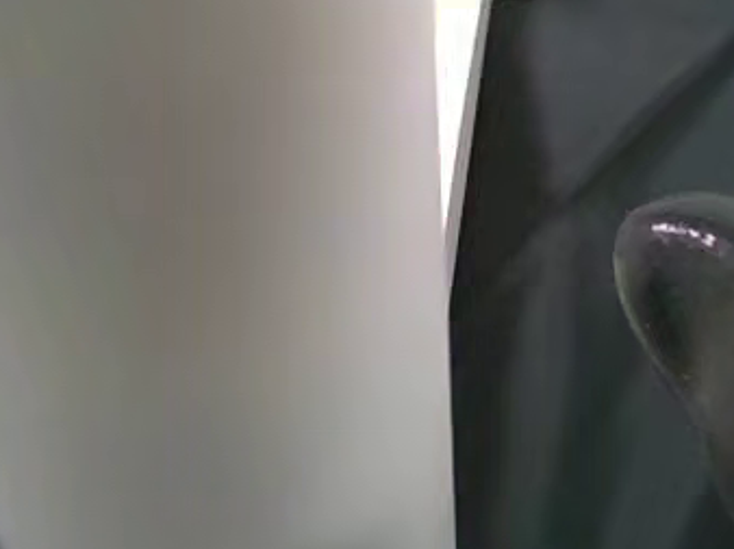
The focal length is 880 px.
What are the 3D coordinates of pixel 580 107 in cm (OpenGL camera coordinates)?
(9.1, 7.2, -37.5)

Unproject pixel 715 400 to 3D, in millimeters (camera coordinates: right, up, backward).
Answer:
(33, -12, -86)

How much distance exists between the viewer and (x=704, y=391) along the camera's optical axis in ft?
0.29

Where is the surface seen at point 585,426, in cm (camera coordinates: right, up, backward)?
(5.7, -3.9, -24.1)

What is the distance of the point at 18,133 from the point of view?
0.04 meters

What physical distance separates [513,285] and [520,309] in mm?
11

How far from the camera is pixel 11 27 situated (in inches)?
1.60

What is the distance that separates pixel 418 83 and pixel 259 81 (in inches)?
0.53

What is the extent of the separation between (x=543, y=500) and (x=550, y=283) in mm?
81

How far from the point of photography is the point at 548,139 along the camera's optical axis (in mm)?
356

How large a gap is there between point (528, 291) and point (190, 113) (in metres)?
0.24

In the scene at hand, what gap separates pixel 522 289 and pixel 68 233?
9.60 inches

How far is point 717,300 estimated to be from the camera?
84mm

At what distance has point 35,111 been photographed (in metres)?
0.04

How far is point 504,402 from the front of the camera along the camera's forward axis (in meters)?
0.25

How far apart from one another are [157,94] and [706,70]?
40.3cm

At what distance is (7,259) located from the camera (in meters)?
0.05

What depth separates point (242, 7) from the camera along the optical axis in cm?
4.3
